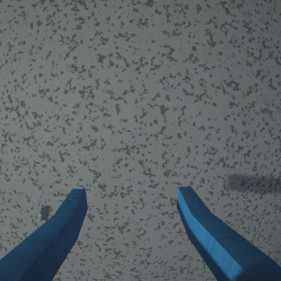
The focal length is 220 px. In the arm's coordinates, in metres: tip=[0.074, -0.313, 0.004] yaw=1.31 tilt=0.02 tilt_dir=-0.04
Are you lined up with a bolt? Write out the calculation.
Bolt: pixel (40, 214)
Spot straight below the gripper: (131, 164)
Error right in the picture ≈ -0.082 m
Error up in the picture ≈ -0.046 m
Picture right, in the arm's axes = (cos(yaw), sin(yaw)) = (cos(1.31), sin(1.31)) = (0.258, 0.966)
Picture up, in the arm's axes = (-sin(yaw), cos(yaw)) = (-0.966, 0.258)
Move = error right × picture right + error up × picture up = -0.082 × (0.258, 0.966) + (-0.046) × (-0.966, 0.258) = (0.023, -0.091) m
New position = tip + move = (0.074, -0.313) + (0.023, -0.091) = (0.097, -0.404) m
Distance to move = √(0.023² + (-0.091)²) = 0.094 m
Lined up (within 0.02 m)? 0.094 ≥ 0.02, so no
